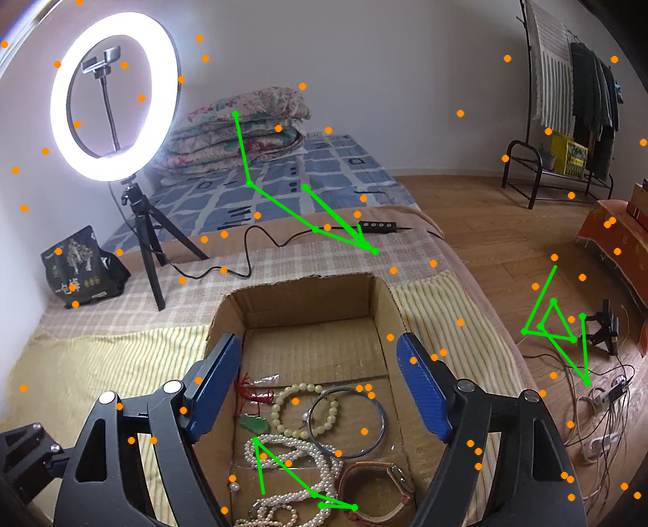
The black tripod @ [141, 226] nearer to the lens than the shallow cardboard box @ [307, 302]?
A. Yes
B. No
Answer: B
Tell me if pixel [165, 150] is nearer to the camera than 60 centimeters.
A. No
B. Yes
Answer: A
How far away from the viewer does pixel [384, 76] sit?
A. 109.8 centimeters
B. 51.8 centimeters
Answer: A
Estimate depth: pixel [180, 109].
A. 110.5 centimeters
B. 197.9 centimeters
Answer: A
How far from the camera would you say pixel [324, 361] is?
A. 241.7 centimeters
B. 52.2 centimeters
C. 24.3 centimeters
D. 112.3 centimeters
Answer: C
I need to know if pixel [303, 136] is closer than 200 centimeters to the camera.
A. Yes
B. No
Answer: A
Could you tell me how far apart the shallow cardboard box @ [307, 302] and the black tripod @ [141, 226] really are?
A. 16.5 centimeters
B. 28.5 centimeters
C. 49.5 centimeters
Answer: B
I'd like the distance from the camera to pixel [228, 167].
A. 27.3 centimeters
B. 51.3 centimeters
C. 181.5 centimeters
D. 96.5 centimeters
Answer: D
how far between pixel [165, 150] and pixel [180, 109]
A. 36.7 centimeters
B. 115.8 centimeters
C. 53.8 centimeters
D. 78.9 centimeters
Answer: C
